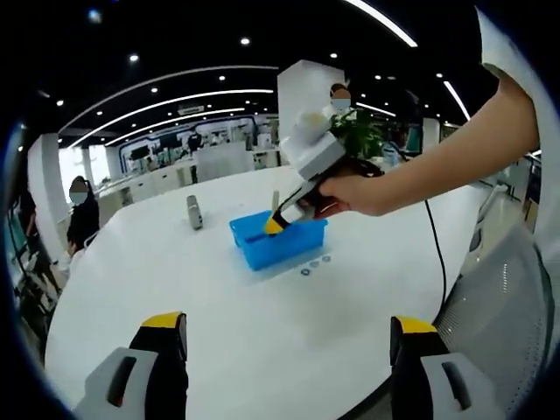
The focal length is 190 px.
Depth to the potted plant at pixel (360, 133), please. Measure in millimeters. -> It's 619 millimeters away.
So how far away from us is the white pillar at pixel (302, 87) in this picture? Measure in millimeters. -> Estimated at 2583 millimeters.
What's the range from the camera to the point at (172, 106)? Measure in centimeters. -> 348.3 centimeters, roughly.
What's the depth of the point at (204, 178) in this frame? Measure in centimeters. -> Close to 149.5 centimeters.
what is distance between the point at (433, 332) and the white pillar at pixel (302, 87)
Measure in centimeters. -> 355.5 centimeters
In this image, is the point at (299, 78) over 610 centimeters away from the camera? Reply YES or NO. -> NO
